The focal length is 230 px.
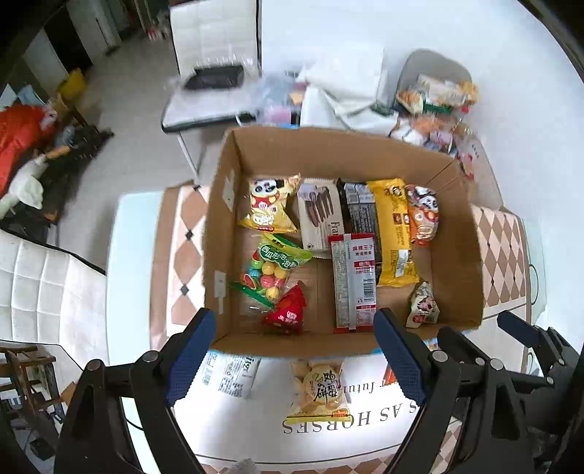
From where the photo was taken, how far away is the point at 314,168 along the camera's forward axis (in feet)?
1.016

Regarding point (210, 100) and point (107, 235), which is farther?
point (107, 235)

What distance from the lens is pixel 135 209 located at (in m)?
0.313

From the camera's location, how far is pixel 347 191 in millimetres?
310

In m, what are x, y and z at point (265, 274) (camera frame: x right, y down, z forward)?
(-0.034, 0.034, 0.273)

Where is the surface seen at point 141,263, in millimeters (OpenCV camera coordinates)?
(-239, 25, 295)

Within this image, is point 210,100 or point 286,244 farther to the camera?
point 210,100

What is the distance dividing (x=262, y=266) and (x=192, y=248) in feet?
0.378

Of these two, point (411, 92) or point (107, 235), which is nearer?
point (411, 92)

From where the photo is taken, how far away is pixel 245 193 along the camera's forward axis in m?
0.321

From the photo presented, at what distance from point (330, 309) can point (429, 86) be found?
34.41 inches

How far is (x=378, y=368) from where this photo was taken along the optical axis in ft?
0.932

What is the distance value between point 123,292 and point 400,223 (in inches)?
17.22

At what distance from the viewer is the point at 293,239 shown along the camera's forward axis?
0.298 m

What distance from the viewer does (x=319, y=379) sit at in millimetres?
252

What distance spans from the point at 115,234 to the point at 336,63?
86.0 cm

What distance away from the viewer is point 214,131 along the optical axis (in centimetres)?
115.0
